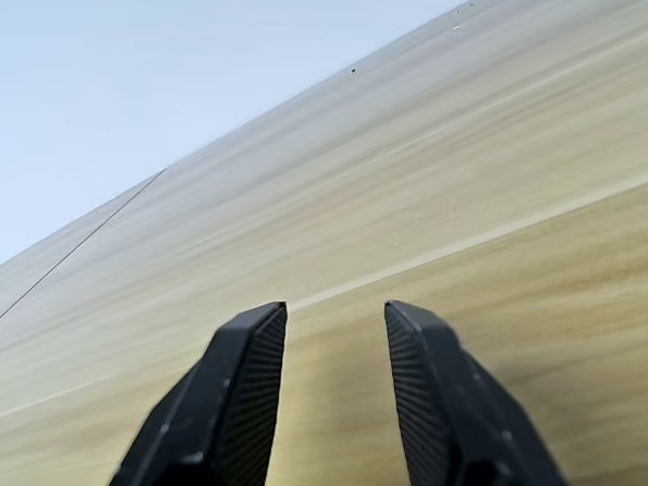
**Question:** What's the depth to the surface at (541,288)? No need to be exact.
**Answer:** Somewhere near 11 centimeters.

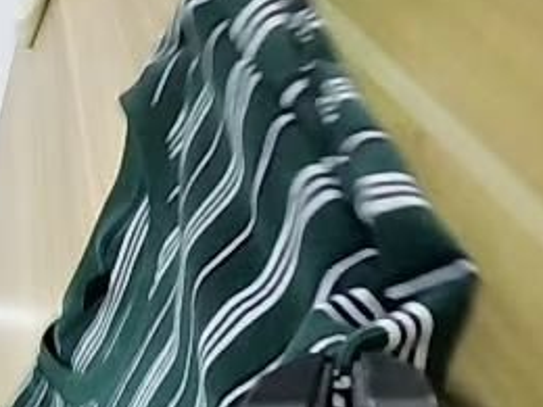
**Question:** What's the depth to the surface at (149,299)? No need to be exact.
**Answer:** Somewhere near 24 centimeters.

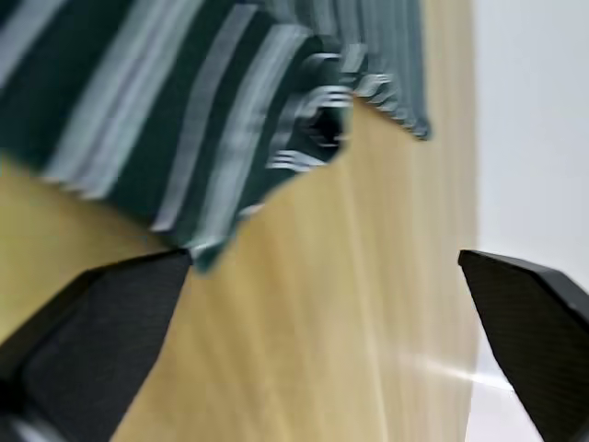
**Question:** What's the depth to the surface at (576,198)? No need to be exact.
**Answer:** Somewhere near 55 centimeters.

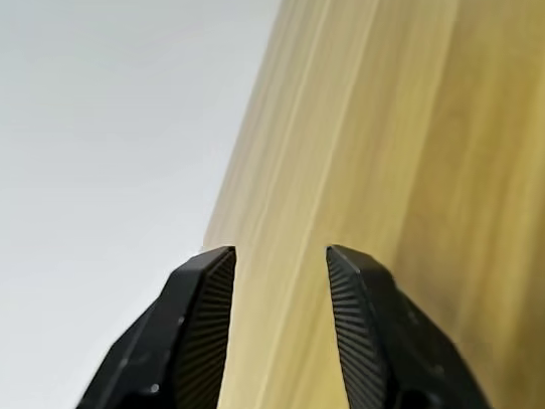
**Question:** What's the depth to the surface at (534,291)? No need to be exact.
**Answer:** Somewhere near 9 centimeters.

